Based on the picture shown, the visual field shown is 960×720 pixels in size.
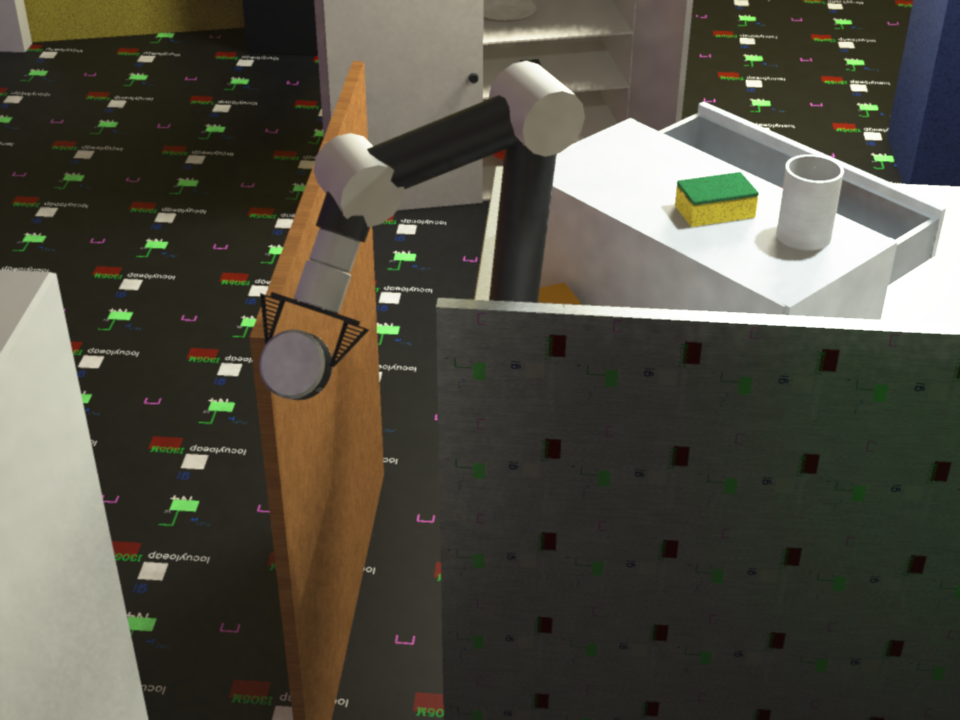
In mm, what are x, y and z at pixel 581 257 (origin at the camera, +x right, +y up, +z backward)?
(148, 149, -2069)

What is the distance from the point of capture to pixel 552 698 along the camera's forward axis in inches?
83.68

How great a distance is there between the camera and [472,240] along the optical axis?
3.768 m

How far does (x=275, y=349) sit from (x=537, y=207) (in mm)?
365

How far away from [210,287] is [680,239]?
190.4 centimetres

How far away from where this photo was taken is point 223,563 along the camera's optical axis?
2795 mm

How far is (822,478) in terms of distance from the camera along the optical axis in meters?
1.829

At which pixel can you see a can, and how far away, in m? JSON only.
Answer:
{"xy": [295, 365], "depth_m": 1.729}

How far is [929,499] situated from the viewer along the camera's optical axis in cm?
183.4

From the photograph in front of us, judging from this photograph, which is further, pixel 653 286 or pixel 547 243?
pixel 547 243

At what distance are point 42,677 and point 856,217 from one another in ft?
4.552

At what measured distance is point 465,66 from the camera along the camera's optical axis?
12.048 feet

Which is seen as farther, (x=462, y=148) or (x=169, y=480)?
(x=169, y=480)

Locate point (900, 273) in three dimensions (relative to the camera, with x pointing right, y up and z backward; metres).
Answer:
(0.601, 0.124, -2.033)

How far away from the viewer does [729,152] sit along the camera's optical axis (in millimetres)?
2280

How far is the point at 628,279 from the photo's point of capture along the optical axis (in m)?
2.010

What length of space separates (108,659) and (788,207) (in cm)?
103.9

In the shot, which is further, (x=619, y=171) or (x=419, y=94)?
(x=419, y=94)
